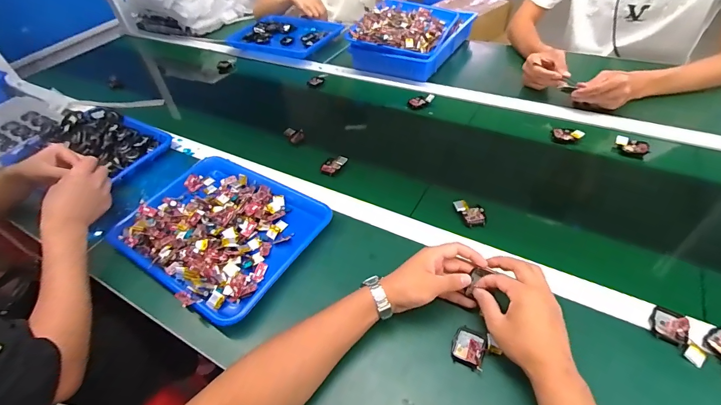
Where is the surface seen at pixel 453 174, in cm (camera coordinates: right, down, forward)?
(36.0, -10.8, 140.2)

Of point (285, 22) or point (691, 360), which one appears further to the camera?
point (285, 22)

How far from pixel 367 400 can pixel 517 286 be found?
0.220 m

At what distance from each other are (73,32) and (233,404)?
1910mm

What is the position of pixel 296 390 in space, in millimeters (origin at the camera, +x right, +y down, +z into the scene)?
(-74, 216, 415)

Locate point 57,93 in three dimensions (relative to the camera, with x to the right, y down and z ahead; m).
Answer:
(-0.797, -0.286, 0.950)

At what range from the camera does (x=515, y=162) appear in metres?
1.310

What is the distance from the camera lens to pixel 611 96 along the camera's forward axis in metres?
0.712

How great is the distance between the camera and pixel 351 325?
442 mm

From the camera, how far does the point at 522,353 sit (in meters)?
0.385

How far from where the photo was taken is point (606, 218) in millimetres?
1117

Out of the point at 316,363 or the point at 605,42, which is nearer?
the point at 316,363

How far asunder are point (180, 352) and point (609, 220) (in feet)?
4.036

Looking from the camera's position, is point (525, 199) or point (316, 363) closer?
point (316, 363)

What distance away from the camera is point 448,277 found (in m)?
0.462

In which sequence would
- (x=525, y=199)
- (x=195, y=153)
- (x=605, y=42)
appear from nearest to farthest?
(x=195, y=153), (x=605, y=42), (x=525, y=199)

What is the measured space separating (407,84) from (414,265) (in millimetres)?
579

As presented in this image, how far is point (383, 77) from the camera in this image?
0.929 meters

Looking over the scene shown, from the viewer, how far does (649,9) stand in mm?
827

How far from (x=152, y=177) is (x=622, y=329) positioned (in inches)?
33.69

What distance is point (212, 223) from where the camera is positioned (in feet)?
1.949

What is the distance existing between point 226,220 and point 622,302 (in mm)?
590

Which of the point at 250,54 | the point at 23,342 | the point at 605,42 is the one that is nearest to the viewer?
the point at 23,342
